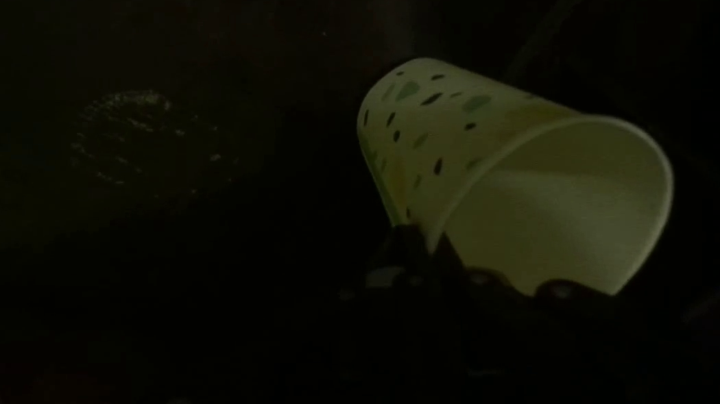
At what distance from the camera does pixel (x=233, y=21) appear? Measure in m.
approx. 0.207 m
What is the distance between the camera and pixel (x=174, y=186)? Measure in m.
approx. 0.252 m
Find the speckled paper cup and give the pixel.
(x=474, y=138)
